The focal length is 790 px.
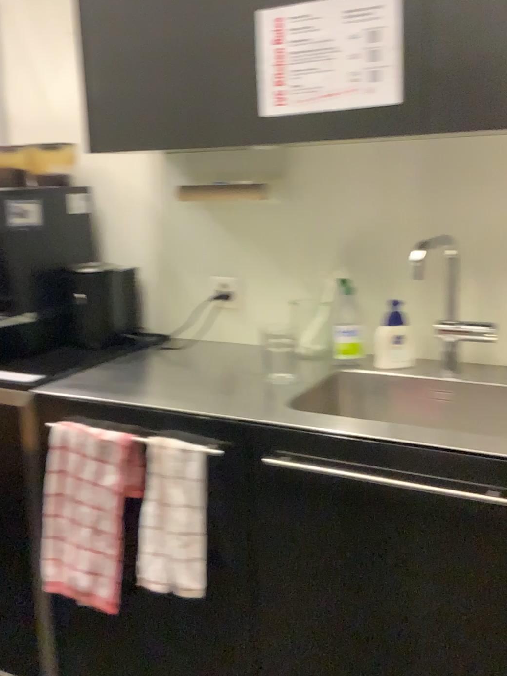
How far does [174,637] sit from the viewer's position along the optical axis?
5.77 ft

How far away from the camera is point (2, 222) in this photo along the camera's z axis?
205cm

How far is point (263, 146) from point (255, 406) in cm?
74

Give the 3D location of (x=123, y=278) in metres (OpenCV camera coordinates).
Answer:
(-0.36, -0.16, 2.15)

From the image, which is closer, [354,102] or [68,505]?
[354,102]

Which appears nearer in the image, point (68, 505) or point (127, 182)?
point (68, 505)

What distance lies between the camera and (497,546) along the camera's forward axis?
1.37m

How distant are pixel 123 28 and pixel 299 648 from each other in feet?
4.56

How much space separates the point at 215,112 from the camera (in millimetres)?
1736

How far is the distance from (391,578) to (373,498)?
16cm

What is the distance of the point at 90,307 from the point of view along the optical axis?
213cm

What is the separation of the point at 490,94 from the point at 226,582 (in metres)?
1.09

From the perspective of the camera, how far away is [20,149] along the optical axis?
231 cm

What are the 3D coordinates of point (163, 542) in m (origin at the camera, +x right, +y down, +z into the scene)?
(-0.18, 0.42, 1.63)

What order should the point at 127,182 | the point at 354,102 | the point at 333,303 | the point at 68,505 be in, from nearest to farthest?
the point at 354,102, the point at 68,505, the point at 333,303, the point at 127,182

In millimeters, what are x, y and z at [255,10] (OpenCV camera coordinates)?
(5, -688, 1629)

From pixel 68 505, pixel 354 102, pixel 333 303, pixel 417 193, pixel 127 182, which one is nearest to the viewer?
pixel 354 102

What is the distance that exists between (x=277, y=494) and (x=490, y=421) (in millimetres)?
447

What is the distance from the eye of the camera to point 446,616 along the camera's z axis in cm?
144

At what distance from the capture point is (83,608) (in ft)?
6.21

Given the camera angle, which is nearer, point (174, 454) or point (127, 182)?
point (174, 454)

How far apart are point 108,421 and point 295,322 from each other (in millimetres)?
646

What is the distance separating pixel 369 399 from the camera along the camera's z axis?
6.05 ft
